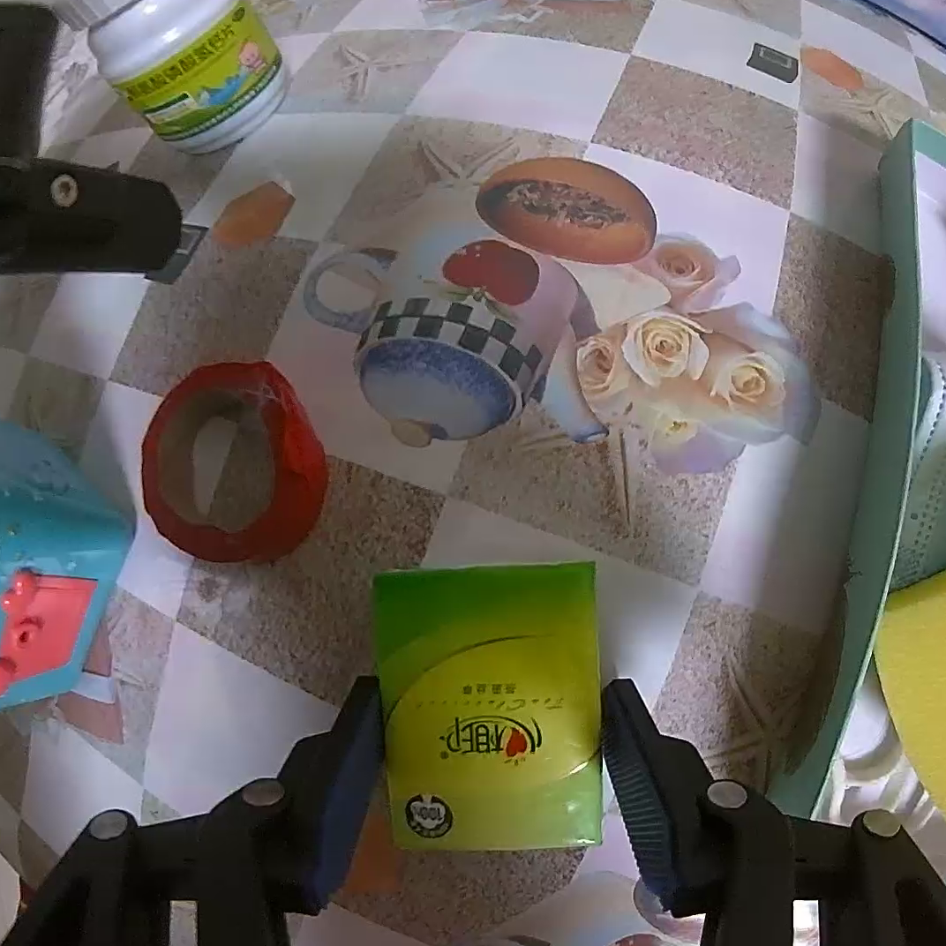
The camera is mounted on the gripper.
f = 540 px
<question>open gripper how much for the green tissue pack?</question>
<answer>Approximately 44 millimeters.</answer>
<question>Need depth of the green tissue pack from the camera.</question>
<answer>Approximately 107 millimeters.</answer>
